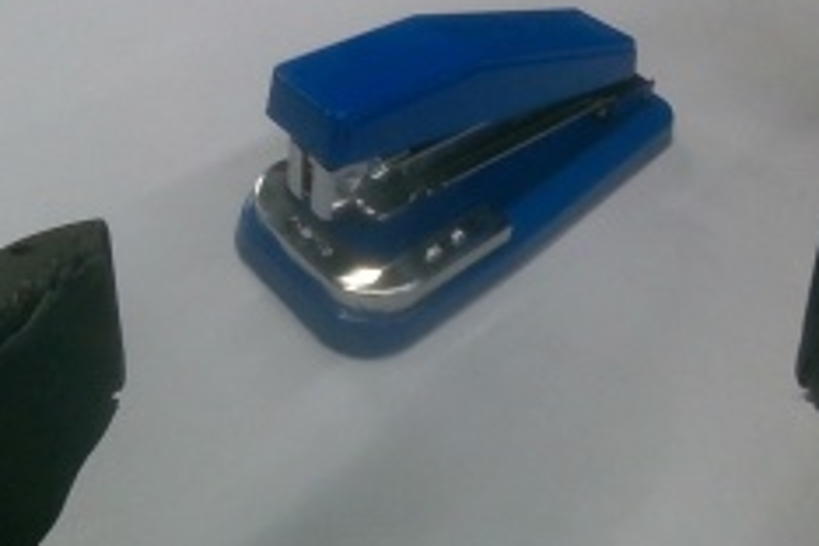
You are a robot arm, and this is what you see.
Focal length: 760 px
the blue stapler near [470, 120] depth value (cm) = 17
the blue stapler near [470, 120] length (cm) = 11
